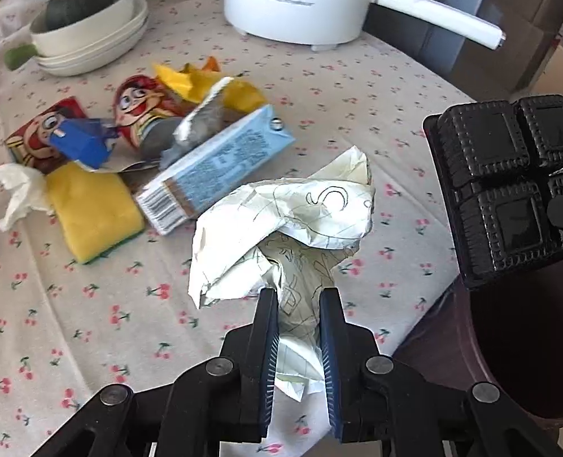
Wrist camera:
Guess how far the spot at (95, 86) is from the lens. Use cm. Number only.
34.5

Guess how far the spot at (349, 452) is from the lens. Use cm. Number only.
44.7

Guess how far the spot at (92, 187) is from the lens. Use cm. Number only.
23.7

